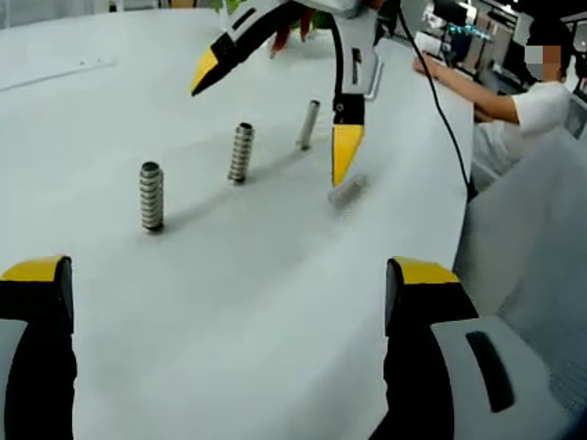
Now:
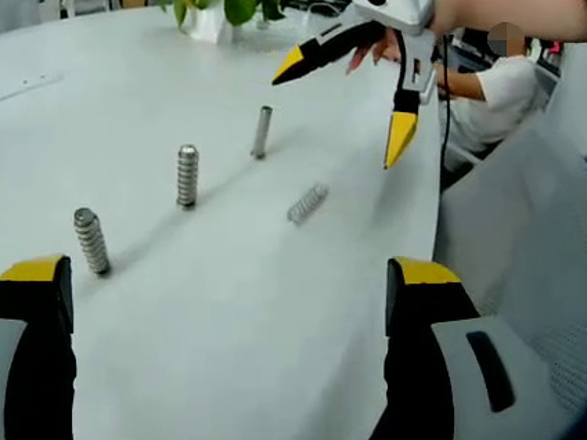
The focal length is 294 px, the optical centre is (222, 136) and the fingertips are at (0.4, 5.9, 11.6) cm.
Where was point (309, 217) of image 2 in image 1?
[348, 203]
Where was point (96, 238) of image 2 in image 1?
[158, 191]
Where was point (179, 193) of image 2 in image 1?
[231, 167]
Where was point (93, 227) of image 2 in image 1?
[157, 180]
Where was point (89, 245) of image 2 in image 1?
[150, 198]
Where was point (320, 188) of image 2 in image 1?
[359, 179]
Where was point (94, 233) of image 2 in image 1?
[158, 185]
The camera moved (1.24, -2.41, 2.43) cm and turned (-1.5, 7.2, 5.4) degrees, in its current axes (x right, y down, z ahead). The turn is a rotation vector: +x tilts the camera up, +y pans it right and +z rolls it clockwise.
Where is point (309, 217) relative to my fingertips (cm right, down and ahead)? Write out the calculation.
In image 1: (348, 203)
Lens distortion: large, but it has little effect on this depth
Without the rotation = (348, 203) rotated by (1.5, -7.2, -5.4) degrees = (311, 182)
Shift in y = 182 - 217 = -35 px
Pixels from centre = 182 - 136 = 46 px
Depth = (focal length * move down - pixels from centre * move ahead) / shift = (294 * (-2.41) - 46 * 2.43) / (-35) = (-708.54 - 111.78) / (-35) = -820.32 / (-35) = 23.4 cm
Right of the camera ≈ 7.4 cm
Down from the camera ≈ 6.9 cm
Offset = (right, down, depth) - fingertips = (7.4, 6.9, 23.4) - (0.4, 5.9, 11.6) = (7.0, 1.0, 11.8) cm
Between the fingers? no
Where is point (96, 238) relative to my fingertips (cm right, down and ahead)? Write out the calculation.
In image 1: (158, 191)
Lens distortion: too large to triangulate
Depth ≈ 15.4 cm
Right of the camera ≈ -7.5 cm
Down from the camera ≈ 6.0 cm
Offset = (right, down, depth) - fingertips = (-7.5, 6.0, 15.4) - (0.4, 5.9, 11.6) = (-7.9, 0.1, 3.8) cm
Between the fingers? no
